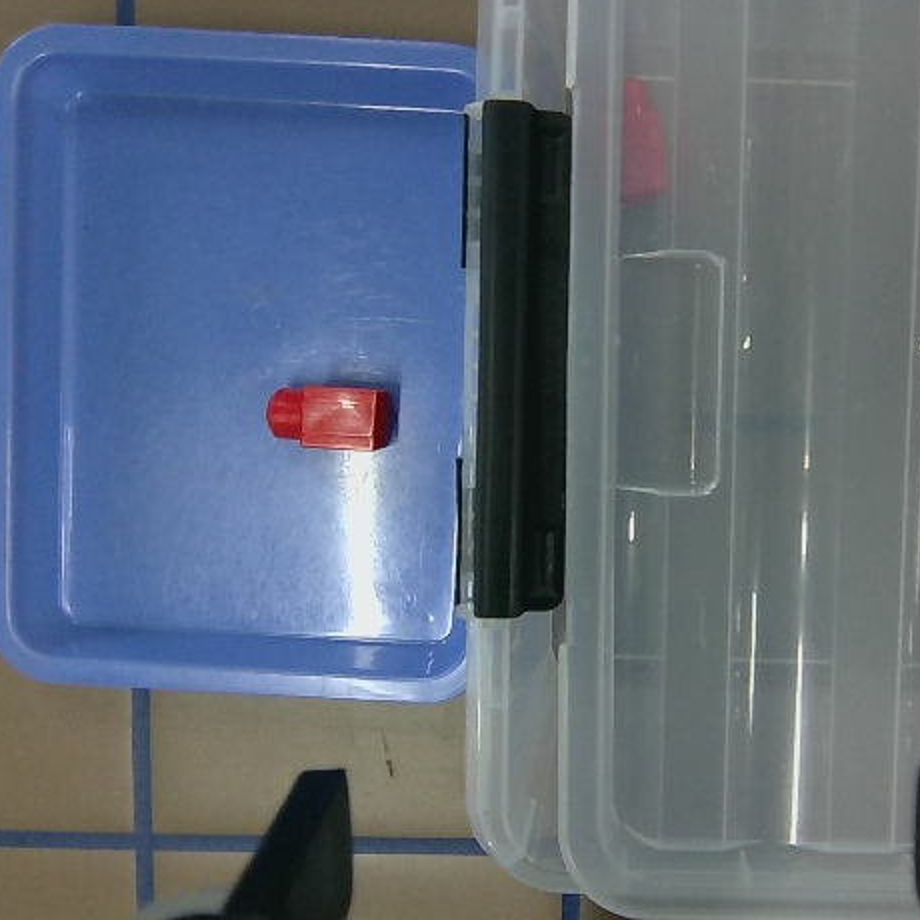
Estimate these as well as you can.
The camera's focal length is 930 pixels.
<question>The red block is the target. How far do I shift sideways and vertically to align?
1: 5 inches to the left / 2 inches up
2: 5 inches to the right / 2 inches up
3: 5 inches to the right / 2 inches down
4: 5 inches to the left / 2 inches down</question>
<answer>1</answer>
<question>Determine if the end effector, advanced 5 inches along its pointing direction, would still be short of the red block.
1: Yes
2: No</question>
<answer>1</answer>
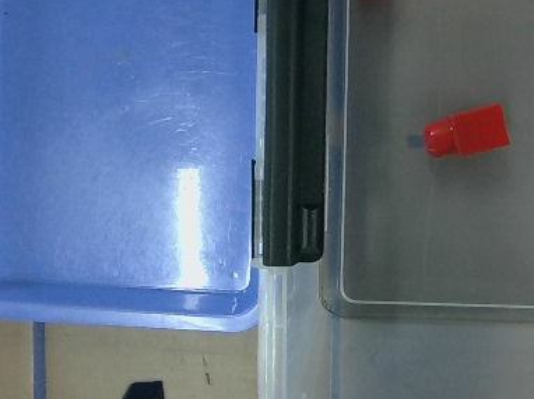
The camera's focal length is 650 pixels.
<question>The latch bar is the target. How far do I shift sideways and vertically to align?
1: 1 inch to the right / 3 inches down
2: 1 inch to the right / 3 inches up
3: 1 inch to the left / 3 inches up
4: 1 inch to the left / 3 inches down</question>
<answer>3</answer>
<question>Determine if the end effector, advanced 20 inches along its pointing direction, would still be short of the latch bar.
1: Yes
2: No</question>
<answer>2</answer>
